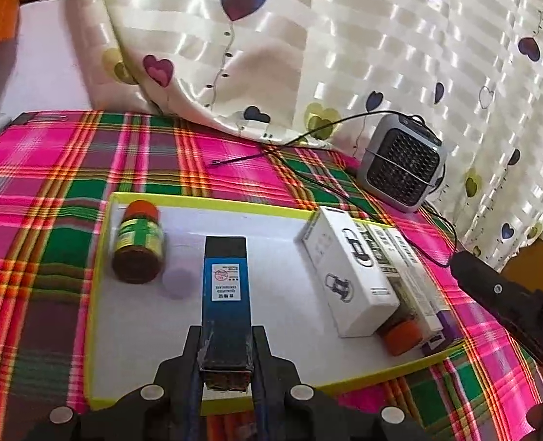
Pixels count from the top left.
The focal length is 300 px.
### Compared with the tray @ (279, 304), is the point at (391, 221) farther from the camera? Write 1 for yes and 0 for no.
1

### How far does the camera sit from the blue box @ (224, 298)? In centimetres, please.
9.9

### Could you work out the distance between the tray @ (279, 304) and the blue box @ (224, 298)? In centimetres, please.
11.6

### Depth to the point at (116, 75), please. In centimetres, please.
33.0

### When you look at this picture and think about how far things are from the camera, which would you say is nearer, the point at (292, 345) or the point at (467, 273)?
point at (467, 273)

